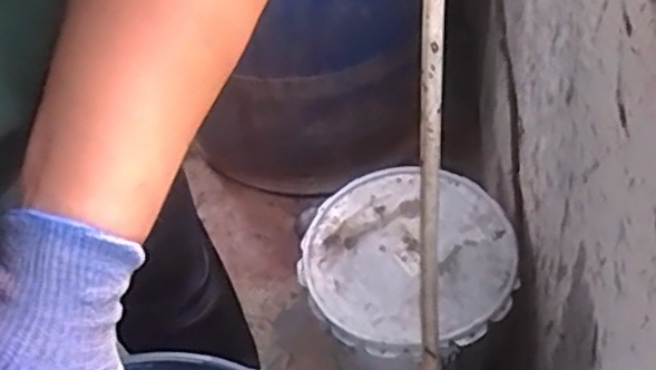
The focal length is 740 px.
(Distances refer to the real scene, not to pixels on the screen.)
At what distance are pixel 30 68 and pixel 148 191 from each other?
0.072 metres

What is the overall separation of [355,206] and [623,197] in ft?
1.687

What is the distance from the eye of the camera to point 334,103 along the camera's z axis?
4.164 ft

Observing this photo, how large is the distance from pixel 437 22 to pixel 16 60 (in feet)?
1.562

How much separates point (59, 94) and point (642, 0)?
1.346 feet

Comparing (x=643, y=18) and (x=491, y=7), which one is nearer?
(x=643, y=18)

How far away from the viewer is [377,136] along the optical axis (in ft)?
4.407

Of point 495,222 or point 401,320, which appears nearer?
point 401,320

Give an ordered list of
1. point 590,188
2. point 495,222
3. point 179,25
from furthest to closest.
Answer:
1. point 495,222
2. point 590,188
3. point 179,25

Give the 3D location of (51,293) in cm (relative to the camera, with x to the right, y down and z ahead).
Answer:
(-11.3, 4.6, 32.3)

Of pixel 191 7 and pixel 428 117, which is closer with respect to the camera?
pixel 191 7

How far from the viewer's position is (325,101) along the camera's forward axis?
49.54 inches

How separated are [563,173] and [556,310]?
0.173m

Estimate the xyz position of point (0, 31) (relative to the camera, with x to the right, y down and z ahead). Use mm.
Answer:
(-127, -60, 316)

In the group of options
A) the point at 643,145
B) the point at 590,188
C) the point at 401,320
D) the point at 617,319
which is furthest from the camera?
the point at 401,320

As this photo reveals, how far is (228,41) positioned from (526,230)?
2.388 feet

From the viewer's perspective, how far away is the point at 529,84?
979mm

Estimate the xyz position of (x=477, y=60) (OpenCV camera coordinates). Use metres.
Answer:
(0.269, -0.223, 1.311)

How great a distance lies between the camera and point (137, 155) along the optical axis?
33.6cm

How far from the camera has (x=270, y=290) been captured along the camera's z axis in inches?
53.75

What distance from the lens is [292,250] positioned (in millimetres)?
1436

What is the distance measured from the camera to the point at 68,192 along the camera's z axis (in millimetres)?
331

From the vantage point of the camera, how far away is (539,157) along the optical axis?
927 mm
